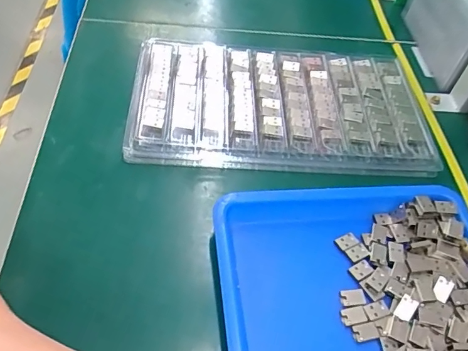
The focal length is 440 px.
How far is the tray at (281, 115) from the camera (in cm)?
44.1
